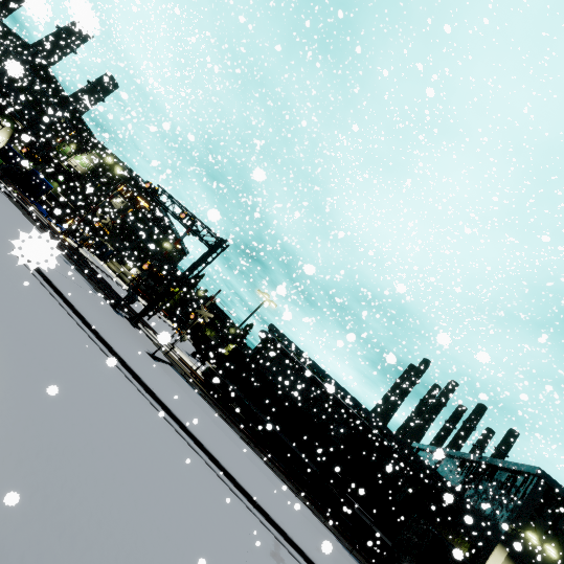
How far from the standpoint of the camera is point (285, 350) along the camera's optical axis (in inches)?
1746

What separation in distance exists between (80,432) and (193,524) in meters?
3.09

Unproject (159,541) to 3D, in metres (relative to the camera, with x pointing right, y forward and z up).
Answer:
(-2.10, 5.48, -4.44)

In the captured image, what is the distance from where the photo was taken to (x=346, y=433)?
34140 mm

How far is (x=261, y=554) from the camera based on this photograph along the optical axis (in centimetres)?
852

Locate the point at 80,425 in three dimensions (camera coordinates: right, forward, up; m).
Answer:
(-4.10, 6.57, -2.91)

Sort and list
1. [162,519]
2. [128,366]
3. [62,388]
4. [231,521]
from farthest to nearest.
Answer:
[128,366] → [231,521] → [62,388] → [162,519]

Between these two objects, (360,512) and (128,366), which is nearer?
(128,366)

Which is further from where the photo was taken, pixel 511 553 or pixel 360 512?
pixel 511 553

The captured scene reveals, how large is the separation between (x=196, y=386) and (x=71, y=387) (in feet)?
51.1

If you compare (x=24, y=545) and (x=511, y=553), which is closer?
(x=24, y=545)

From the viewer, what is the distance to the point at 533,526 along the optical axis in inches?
1175

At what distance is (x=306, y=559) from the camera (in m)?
10.7

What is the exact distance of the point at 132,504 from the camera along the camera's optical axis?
18.8 ft

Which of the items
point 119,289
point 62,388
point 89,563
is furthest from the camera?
point 119,289

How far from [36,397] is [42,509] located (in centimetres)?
271

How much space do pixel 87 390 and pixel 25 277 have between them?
6817mm

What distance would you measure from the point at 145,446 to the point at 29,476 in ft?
14.0

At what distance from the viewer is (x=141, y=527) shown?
5.39m

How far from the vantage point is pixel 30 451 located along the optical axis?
4783 millimetres

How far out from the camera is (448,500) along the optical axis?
18.6 ft

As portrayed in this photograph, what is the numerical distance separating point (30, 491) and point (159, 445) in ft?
17.5

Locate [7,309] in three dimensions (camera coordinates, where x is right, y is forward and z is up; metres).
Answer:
(-7.13, 8.53, -0.72)
